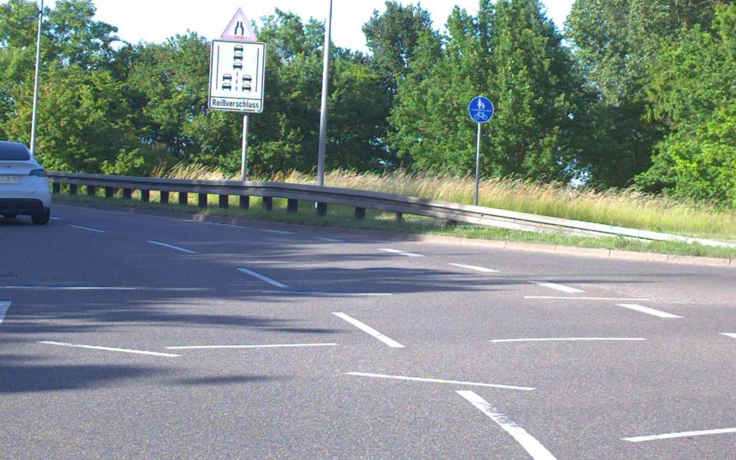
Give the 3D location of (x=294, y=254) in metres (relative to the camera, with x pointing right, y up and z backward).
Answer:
(-1.12, -0.36, -26.91)

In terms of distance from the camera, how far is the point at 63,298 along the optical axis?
18668mm

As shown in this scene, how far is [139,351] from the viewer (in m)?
14.3

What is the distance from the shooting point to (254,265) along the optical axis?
24.6m

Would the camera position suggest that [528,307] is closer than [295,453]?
No

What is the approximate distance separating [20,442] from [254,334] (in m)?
6.28

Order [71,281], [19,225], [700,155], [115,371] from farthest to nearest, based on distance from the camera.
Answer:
[700,155]
[19,225]
[71,281]
[115,371]

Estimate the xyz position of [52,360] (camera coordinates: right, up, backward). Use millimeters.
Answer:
(-2416, -987, -13544)

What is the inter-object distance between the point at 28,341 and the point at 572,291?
863cm

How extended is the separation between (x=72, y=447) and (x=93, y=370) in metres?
3.32

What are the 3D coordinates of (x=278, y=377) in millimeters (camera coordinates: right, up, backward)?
(-656, -1070, -12974)

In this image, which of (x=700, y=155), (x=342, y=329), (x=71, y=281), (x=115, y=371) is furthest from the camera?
(x=700, y=155)

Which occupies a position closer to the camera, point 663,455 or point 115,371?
point 663,455

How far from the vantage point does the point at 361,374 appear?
1323 centimetres

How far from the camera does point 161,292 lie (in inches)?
776

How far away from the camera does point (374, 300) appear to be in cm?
1972

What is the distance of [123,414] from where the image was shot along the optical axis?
1084cm

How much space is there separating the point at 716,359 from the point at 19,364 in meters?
5.74

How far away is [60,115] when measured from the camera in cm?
7130

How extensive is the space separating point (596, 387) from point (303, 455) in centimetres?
377

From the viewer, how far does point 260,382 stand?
41.1 ft

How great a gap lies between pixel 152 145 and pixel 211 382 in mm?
62581
